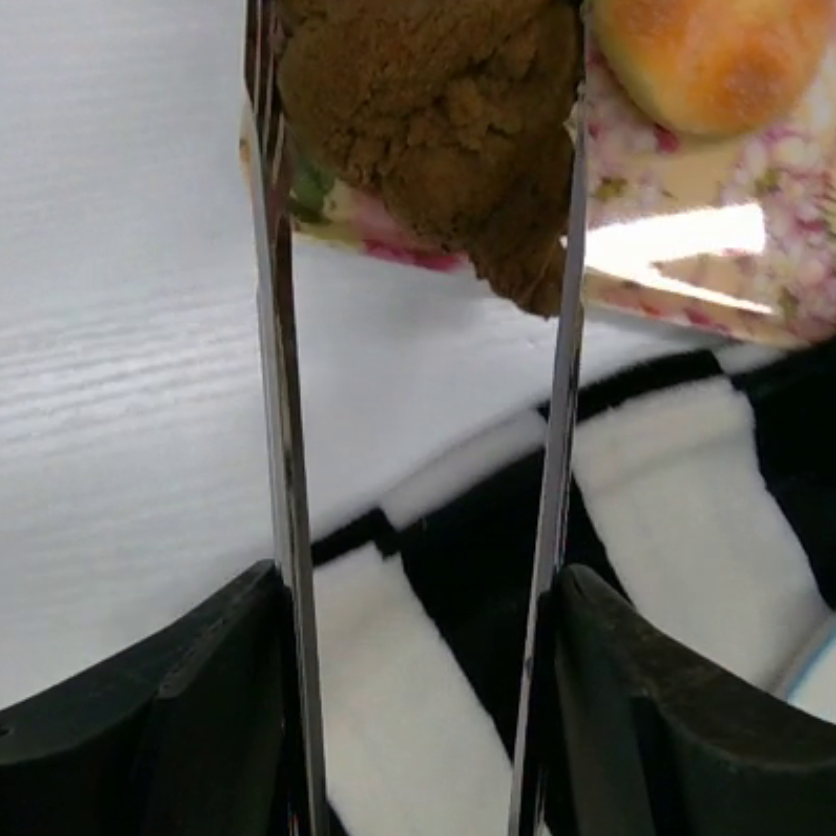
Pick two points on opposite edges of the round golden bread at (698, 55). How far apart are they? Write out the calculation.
Real size ≈ 6.0 cm
Endpoints: (603, 55), (822, 55)
Size in pixels = 822 − 603 = 219 px
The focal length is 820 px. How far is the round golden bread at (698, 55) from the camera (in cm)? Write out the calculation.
Depth = focal length × real size ÷ size in pixels = 820 × 6.0 ÷ 219 = 22.5 cm
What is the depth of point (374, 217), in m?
0.240
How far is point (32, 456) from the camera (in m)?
0.241
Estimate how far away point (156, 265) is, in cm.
23.7
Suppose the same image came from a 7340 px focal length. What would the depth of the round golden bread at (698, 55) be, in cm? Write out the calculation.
Depth = focal length × real size ÷ size in pixels = 7340 × 6.0 ÷ 219 = 201.1 cm
